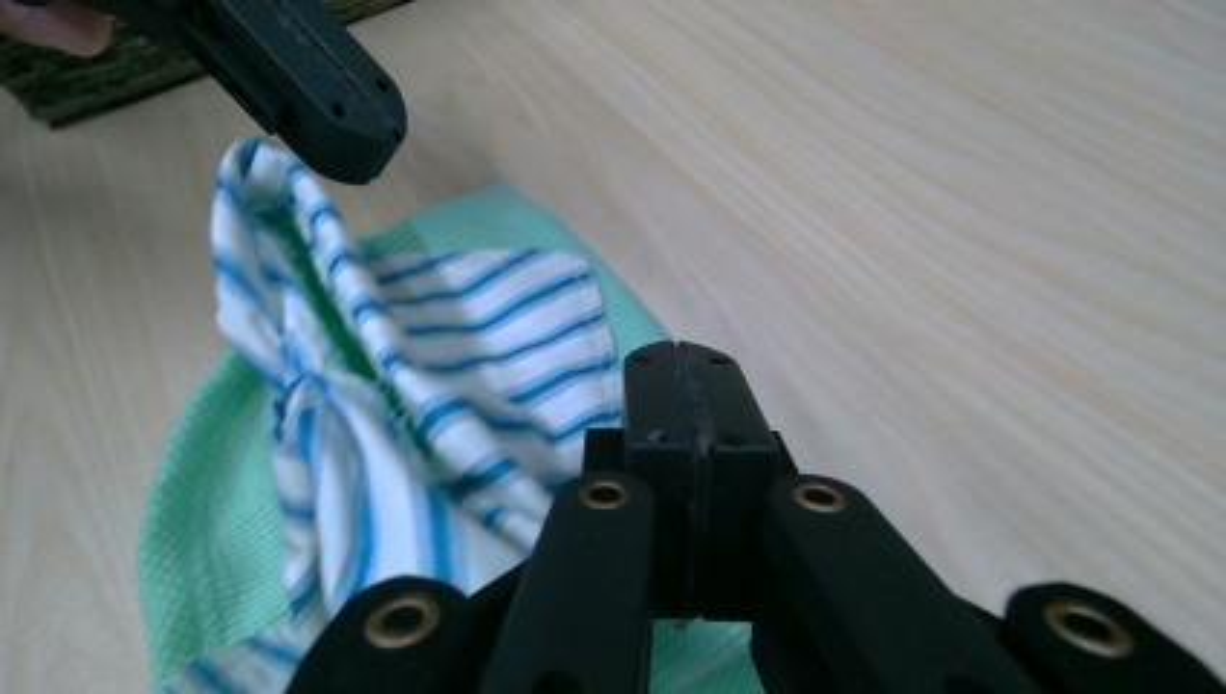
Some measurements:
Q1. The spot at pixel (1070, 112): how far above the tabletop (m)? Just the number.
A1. 0.000

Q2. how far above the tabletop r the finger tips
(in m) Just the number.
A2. 0.060

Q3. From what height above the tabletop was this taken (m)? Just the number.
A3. 0.157

